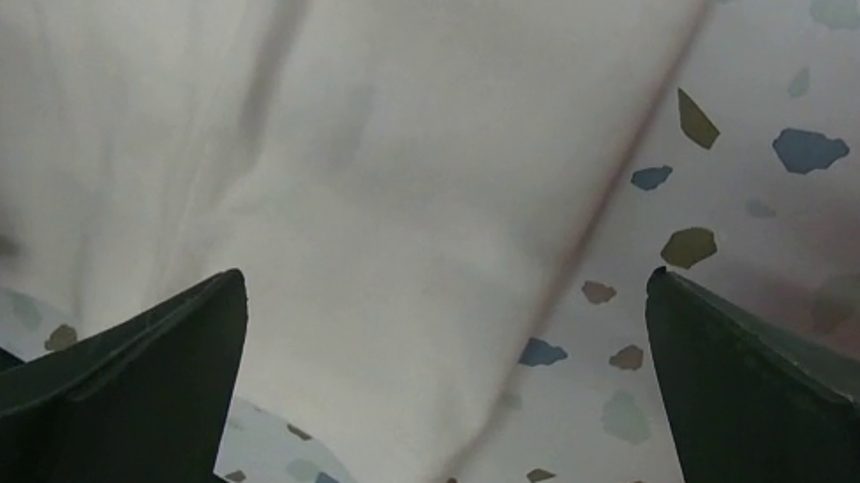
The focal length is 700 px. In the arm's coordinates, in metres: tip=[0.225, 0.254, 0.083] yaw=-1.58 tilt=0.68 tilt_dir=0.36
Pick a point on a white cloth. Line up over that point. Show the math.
White cloth: pixel (337, 36)
Going straight down, the gripper lands at: (510, 209)
Error right in the image ≈ -0.054 m
Error up in the image ≈ 0.052 m
Image right, in the arm's axes = (cos(yaw), sin(yaw)) = (cos(-1.58), sin(-1.58)) = (-0.009, -1.000)
Image up, in the arm's axes = (-sin(yaw), cos(yaw)) = (1.000, -0.009)
Move = error right × image right + error up × image up = -0.054 × (-0.009, -1.000) + 0.052 × (1.000, -0.009) = (0.052, 0.054) m
New position = tip + move = (0.225, 0.254) + (0.052, 0.054) = (0.277, 0.308) m
Distance to move = √(0.052² + 0.054²) = 0.075 m
Lined up already (within 0.02 m)? 0.075 ≥ 0.02, so no
